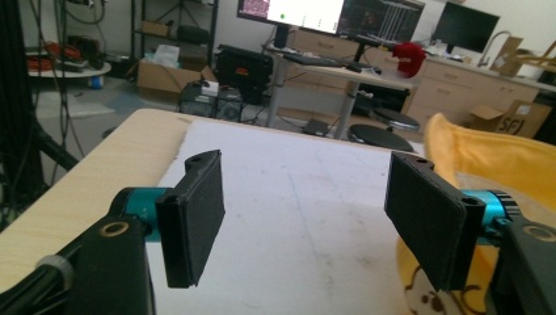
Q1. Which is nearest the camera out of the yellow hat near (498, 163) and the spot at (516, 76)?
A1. yellow hat near (498, 163)

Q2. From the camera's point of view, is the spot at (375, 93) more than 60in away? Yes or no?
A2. Yes.

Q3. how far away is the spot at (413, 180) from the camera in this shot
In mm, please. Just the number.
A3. 89

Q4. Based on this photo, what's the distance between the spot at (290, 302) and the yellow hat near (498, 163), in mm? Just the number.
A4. 192

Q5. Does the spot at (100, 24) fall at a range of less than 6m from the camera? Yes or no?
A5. Yes.

